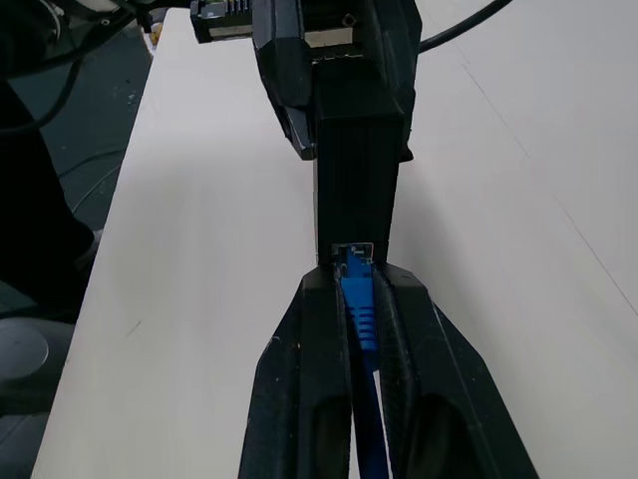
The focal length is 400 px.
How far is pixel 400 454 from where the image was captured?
0.214 ft

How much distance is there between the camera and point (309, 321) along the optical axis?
0.231 ft

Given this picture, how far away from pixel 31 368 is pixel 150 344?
18.6cm

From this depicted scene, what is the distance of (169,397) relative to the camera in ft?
0.789

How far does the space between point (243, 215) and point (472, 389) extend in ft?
0.925

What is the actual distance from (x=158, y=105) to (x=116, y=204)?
0.144 meters

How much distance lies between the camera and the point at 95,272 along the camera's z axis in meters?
0.303

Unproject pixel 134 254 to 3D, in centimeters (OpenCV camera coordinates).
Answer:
(-14.2, 1.2, 31.0)

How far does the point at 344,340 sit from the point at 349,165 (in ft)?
0.147

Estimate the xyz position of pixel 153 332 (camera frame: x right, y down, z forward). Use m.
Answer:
(-0.110, 0.064, 0.267)

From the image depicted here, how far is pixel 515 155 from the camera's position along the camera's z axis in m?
0.355

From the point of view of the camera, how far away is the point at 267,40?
0.095 meters

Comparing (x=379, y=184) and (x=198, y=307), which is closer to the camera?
(x=379, y=184)

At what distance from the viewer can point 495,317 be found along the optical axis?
0.264 meters

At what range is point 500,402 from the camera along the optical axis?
0.198 ft

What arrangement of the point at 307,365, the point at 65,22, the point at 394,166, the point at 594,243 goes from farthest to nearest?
the point at 594,243 > the point at 65,22 > the point at 394,166 > the point at 307,365

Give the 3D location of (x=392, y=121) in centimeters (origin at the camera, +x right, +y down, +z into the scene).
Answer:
(1.8, -2.7, 8.9)

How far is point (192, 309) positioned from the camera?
0.275 metres

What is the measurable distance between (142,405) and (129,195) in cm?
19.1

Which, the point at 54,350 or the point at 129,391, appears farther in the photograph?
the point at 54,350

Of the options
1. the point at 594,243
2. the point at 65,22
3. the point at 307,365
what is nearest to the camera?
the point at 307,365

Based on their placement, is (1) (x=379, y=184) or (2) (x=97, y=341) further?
(2) (x=97, y=341)

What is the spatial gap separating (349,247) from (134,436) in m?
0.203
